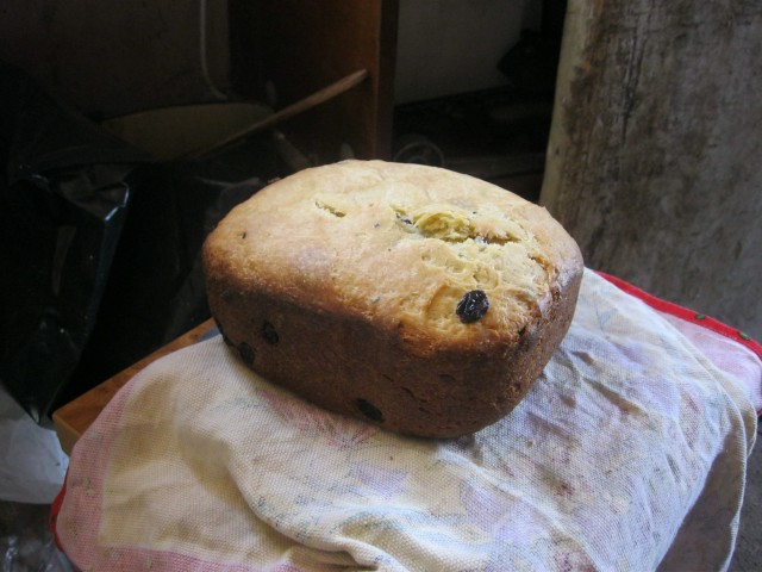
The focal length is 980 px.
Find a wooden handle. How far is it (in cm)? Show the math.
Pixel: (288, 110)
Edges: (188, 157), (367, 74)
Size in pixels = √((367 − 188)² + (157 − 74)²) = 197 px
Actual size ≈ 16.5 cm
Depth = focal length × actual size ÷ size in pixels = 980 × 16.5 ÷ 197 = 82.1 cm
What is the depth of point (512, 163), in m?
0.937
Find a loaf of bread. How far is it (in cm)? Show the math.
Pixel: (393, 293)
Edges: (207, 268), (572, 315)
Size in pixels = √((572 − 207)² + (315 − 268)²) = 368 px
Actual size ≈ 17.8 cm
Depth = focal length × actual size ÷ size in pixels = 980 × 17.8 ÷ 368 = 47.4 cm
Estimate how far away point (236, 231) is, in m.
0.500
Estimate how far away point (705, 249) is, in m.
0.819
